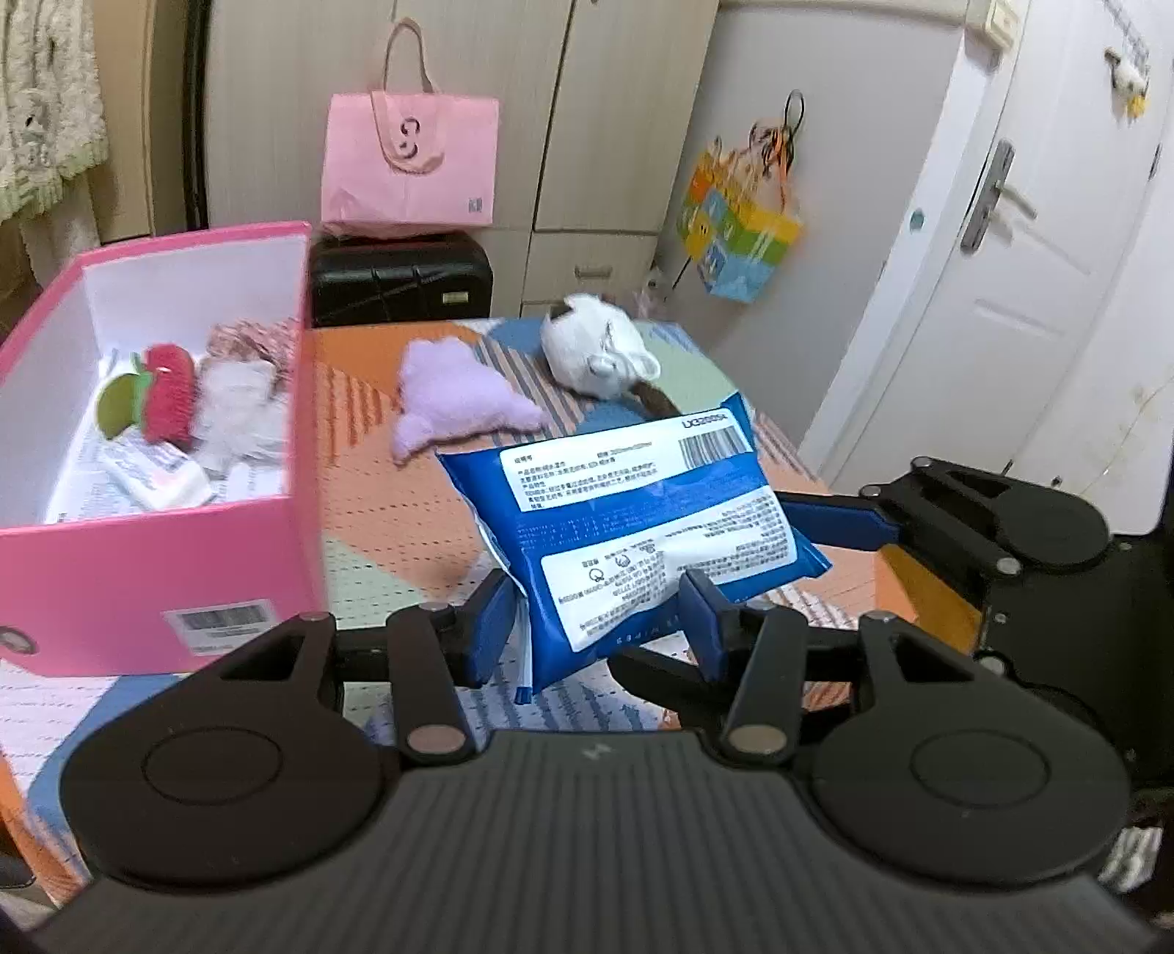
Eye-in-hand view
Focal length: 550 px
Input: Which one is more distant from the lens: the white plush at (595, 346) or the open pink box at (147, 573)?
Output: the white plush
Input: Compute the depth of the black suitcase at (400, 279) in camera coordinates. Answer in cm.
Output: 85.8 cm
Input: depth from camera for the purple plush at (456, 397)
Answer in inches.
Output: 13.2 in
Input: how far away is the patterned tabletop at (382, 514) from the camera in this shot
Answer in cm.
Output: 29.7 cm
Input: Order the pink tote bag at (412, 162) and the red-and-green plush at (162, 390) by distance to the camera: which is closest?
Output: the red-and-green plush
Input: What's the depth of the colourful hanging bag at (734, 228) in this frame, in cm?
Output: 88.1 cm
